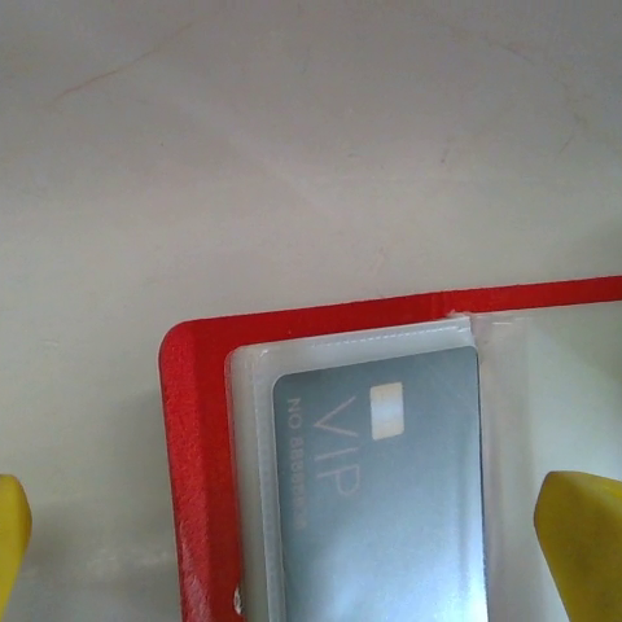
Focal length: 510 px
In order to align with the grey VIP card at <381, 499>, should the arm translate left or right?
Right.
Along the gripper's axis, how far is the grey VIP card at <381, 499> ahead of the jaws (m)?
0.008 metres.
